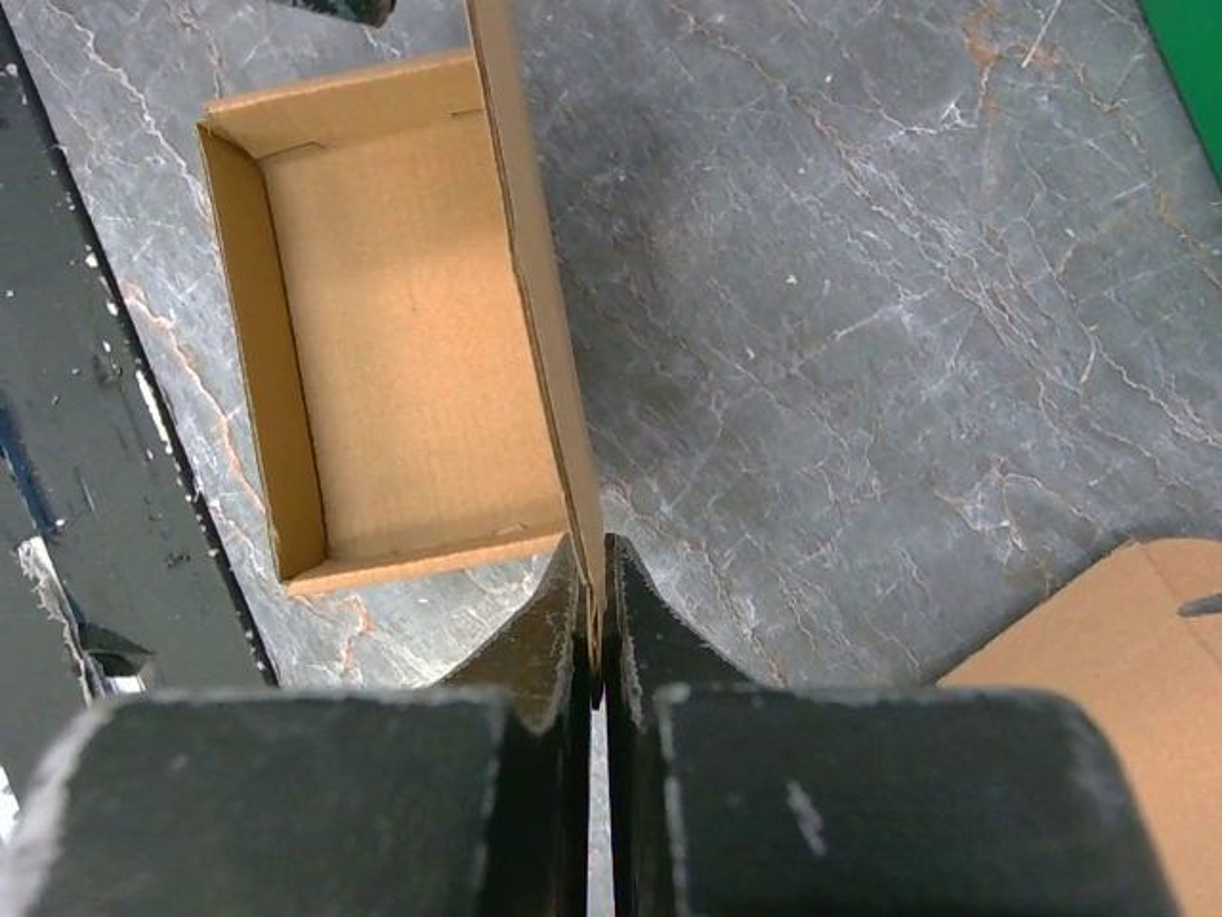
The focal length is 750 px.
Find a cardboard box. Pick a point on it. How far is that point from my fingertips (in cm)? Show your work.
Where the fingertips would meet: pixel (596, 551), depth ~ 14.9 cm
Cardboard box: pixel (384, 230), depth ~ 21.8 cm
Forward = object depth - fingertip depth = 21.8 - 14.9 = 6.9 cm
Right of the fingertips ~ -6.3 cm
Down from the fingertips ~ -8.5 cm
Distance = sqrt(forward**2 + right**2 + down**2) = sqrt(6.9**2 + (-6.3)**2 + (-8.5)**2) = 12.6 cm
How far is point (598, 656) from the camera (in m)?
0.092
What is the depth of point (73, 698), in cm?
27.2
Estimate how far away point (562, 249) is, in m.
0.245
